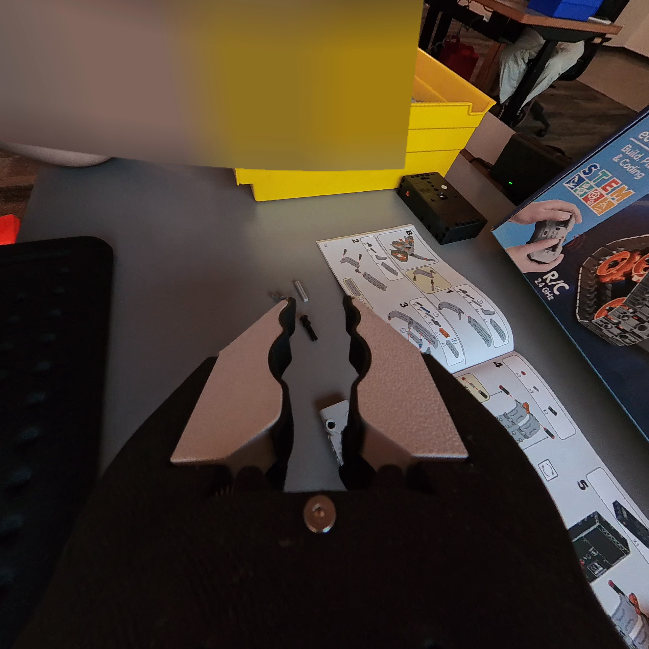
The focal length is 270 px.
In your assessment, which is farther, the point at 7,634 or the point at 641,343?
the point at 641,343

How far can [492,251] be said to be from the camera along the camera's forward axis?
324 millimetres

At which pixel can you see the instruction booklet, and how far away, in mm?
[432,309], 248 mm

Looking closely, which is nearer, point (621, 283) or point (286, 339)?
point (286, 339)

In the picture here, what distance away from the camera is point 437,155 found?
0.345 m

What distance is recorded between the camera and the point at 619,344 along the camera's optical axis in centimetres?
20.6

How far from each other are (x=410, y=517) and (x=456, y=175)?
483 mm

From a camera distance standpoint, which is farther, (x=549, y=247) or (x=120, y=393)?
(x=549, y=247)

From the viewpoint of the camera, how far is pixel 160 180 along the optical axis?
32.4cm

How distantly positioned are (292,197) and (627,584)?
41.8 centimetres

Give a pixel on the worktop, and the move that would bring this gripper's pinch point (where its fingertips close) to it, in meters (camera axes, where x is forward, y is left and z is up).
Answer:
[168, 245], offset (0.117, 0.153, 0.065)

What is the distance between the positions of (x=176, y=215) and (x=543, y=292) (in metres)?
0.376

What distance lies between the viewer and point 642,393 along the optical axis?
194 mm

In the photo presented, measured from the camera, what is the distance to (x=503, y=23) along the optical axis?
150.4 centimetres

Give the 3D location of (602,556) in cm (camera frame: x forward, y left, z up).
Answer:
(17.1, -17.5, -14.6)

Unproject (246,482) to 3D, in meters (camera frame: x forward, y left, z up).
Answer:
(0.058, 0.017, -0.034)

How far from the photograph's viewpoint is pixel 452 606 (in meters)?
0.040

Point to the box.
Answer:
(604, 267)

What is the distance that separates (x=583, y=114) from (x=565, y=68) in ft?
4.705

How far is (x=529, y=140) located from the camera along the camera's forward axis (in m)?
0.367
